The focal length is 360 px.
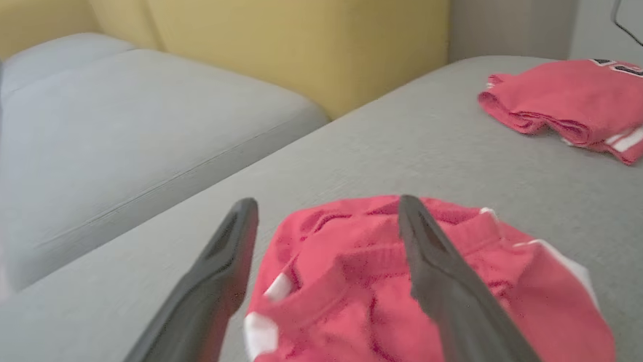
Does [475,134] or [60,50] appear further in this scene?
[60,50]

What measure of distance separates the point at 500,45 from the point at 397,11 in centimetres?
24.4

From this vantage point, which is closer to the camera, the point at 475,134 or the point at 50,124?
the point at 475,134

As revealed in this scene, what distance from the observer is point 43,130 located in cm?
73.9

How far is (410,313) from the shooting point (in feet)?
0.574

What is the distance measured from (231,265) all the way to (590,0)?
1.009m

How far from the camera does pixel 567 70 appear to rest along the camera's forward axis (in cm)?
41.5

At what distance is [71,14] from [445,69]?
8.126 feet

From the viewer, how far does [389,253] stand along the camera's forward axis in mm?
197

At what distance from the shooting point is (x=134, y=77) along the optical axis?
3.067ft

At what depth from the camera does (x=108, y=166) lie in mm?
553

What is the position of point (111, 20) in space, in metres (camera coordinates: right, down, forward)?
(-1.121, -0.857, 1.871)

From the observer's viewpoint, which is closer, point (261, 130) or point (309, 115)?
point (261, 130)

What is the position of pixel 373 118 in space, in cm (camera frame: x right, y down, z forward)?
(7.1, -8.6, 48.9)

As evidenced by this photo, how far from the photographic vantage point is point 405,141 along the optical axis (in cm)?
41.0

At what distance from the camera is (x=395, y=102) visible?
20.73 inches

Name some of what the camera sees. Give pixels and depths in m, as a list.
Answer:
- garment (368, 307): 0.181 m
- jersey (594, 103): 0.360 m

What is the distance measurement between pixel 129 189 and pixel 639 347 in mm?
575
